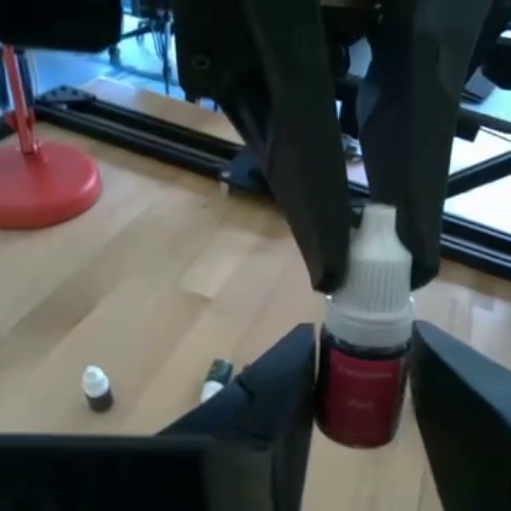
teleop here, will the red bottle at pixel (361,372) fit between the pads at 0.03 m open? yep
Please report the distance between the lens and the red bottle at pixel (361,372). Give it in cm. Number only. 9.2
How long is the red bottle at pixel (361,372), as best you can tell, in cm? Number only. 5.0
